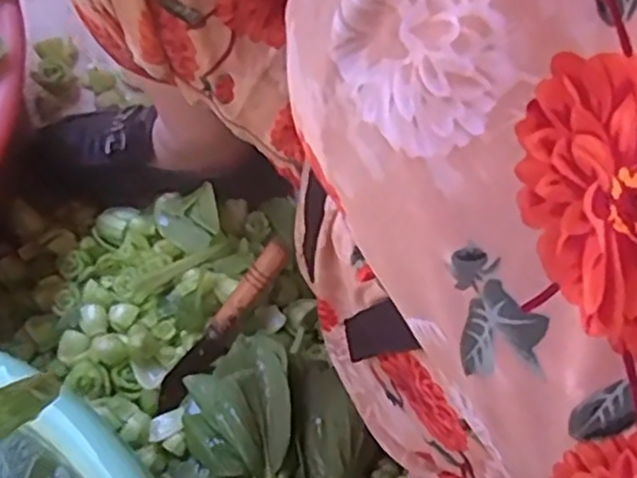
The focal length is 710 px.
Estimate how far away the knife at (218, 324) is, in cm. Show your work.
Edge pixels: (287, 245), (158, 414)
Real size parallel to the image plane ≈ 19.3 cm
Apparent size = √((287 - 158)² + (414 - 245)²) = 213 px
Distance = focal length · real size / apparent size = 710 · 19.3 / 213 = 64.3 cm
